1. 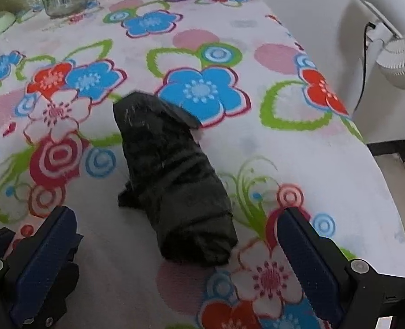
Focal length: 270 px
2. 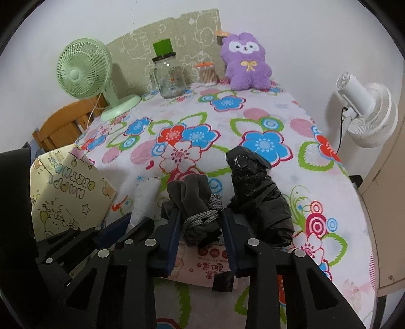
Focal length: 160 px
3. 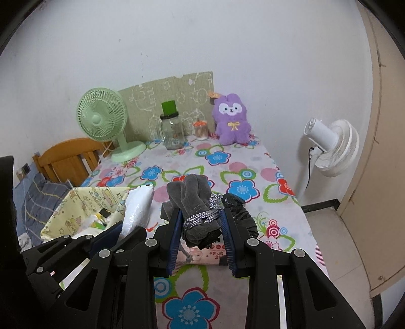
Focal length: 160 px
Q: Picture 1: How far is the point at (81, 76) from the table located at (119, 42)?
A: About 7.6 centimeters.
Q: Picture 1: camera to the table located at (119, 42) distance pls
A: The depth is 28.9 centimeters.
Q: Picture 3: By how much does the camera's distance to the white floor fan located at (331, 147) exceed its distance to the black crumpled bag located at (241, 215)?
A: Estimated 22.0 centimeters.
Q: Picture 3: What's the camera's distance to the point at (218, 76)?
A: Somewhere near 55.9 centimeters.
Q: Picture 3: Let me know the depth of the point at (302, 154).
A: It's roughly 74.4 centimeters from the lens.
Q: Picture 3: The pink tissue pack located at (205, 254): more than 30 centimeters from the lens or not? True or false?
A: false
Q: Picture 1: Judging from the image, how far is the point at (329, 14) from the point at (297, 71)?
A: That's roughly 47.2 centimeters.
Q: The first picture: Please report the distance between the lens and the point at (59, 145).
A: Roughly 18.8 centimeters from the viewpoint.
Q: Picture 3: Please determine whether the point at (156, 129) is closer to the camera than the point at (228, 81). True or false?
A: false
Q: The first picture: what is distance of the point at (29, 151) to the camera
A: It's about 18.5 centimeters away.
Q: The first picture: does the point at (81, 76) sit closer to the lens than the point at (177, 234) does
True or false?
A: false
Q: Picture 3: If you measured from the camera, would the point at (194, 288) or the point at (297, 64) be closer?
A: The point at (194, 288).
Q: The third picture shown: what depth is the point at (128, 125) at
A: It's 68.7 centimeters away.
